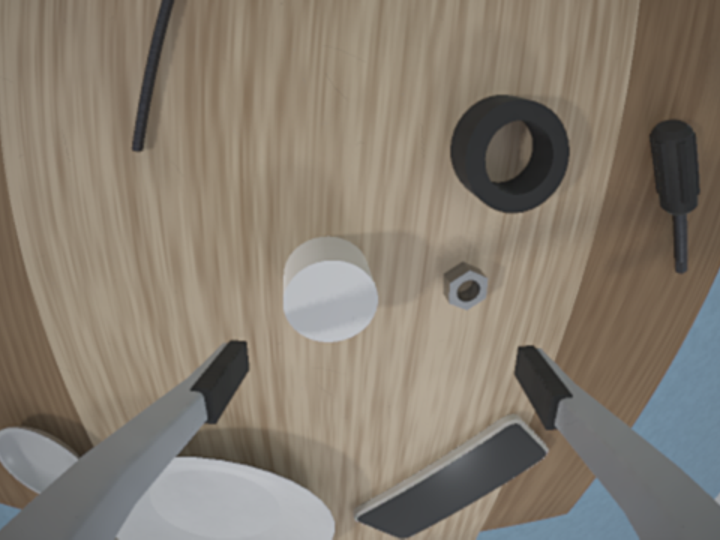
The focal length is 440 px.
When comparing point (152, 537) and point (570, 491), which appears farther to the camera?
point (570, 491)

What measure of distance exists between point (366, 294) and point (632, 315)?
0.189 m

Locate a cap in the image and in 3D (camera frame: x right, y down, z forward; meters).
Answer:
(329,290), at (-0.012, 0.008, 0.175)

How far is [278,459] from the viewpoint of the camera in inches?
10.03

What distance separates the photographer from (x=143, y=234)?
0.177 m

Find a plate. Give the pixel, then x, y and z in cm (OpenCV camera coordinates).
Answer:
(225, 506), at (-9.7, 16.5, 26.7)

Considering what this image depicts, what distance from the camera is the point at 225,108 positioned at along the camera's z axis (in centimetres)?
15.9

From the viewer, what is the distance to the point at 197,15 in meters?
0.140

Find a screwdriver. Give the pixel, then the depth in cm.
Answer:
(677, 179), 17.9 cm

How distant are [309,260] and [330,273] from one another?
10mm

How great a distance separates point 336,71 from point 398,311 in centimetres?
11.6

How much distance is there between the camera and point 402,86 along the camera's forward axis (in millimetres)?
165

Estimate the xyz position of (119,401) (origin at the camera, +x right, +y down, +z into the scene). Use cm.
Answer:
(-13.9, 7.5, 21.8)

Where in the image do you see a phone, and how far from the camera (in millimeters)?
(455,479), 280 millimeters

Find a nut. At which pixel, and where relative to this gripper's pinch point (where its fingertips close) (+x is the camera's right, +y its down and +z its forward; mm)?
[471, 291], offset (47, -23, 53)

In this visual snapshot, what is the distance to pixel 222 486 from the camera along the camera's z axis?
25.6 centimetres

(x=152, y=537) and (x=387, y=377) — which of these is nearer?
(x=387, y=377)

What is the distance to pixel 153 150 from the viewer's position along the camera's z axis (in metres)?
0.162

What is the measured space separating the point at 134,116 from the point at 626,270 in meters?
0.269

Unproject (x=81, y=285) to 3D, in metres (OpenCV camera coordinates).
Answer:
(-0.136, 0.008, 0.183)

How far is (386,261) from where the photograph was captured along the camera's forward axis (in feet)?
0.659

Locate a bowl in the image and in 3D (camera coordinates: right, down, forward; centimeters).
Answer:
(33, 456), at (-23.2, 13.0, 22.8)
